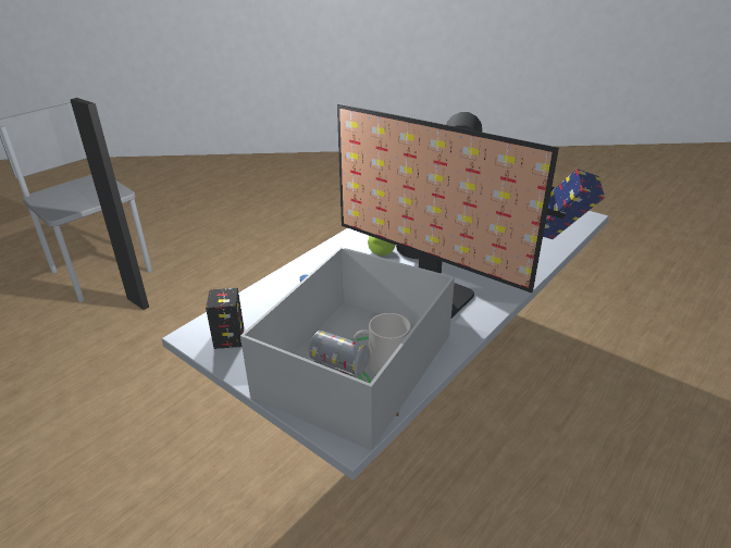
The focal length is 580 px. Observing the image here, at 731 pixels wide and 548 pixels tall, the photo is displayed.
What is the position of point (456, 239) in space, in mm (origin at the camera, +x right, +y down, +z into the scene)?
(218, -82, 1413)

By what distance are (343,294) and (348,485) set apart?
77.1 cm

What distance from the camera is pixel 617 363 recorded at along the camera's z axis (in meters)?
2.430

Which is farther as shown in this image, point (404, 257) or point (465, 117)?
point (404, 257)

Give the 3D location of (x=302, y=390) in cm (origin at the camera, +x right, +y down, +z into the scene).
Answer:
(-12.5, 23.2, 114.0)

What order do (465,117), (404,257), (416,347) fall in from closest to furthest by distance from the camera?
(416,347) < (465,117) < (404,257)

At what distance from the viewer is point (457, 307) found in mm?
1500

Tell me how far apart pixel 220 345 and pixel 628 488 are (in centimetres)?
141.7

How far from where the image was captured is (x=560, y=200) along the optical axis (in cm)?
156.4

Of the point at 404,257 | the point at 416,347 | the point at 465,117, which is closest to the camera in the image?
the point at 416,347

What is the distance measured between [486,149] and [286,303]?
21.50 inches

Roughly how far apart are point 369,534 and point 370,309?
76.4cm

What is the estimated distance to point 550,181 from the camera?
1.202m

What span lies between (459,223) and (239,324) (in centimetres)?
57.6

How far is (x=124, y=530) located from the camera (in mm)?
1777

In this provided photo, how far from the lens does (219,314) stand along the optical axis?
1326 mm

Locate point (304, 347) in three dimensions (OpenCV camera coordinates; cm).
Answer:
(-14.8, 17.7, 137.9)

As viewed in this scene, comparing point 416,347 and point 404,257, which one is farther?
point 404,257

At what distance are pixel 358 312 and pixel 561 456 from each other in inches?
40.29

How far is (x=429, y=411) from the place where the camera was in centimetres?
220.6

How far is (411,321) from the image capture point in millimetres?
1446

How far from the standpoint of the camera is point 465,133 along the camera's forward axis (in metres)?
1.270
